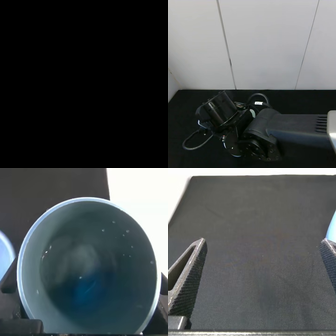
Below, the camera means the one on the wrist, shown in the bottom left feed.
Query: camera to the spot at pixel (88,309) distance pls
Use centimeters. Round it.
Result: It's about 12 centimeters away.
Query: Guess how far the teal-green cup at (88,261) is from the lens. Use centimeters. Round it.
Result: The teal-green cup at (88,261) sits about 14 centimeters away.
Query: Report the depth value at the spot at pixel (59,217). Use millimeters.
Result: 86 millimeters, roughly.
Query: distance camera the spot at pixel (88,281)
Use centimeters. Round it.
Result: Somewhere near 14 centimeters.
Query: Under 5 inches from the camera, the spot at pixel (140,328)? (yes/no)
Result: yes
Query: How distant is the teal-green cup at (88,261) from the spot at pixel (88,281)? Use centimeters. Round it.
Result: Somewhere around 2 centimeters.
